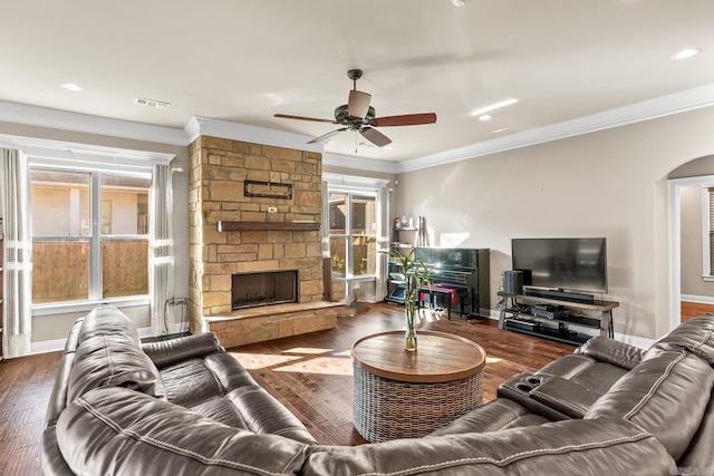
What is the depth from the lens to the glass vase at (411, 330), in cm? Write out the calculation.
Edges: (411, 303), (411, 351)
Real size across the line of sight ≈ 35.0 cm
Size in the image = 351 − 303 = 48 px
Focal length ≈ 350 px
Distance from the camera = focal length × real size ÷ size in the image = 350 × 35.0 ÷ 48 = 255.2 cm
